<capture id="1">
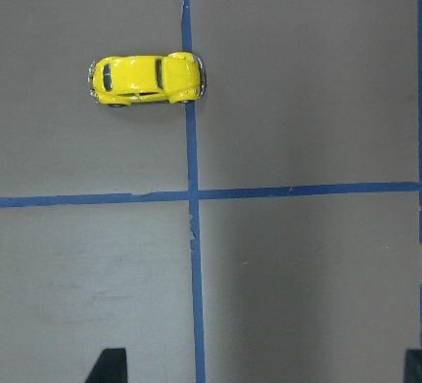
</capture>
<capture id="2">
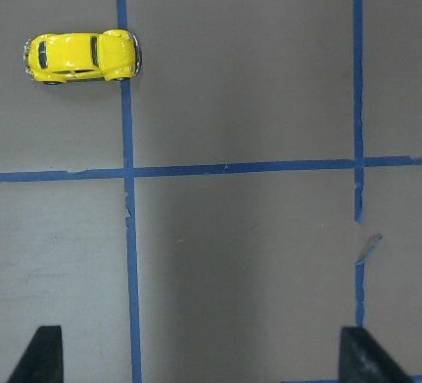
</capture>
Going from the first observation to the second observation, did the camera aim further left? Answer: no
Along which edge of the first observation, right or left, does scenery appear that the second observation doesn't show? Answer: left
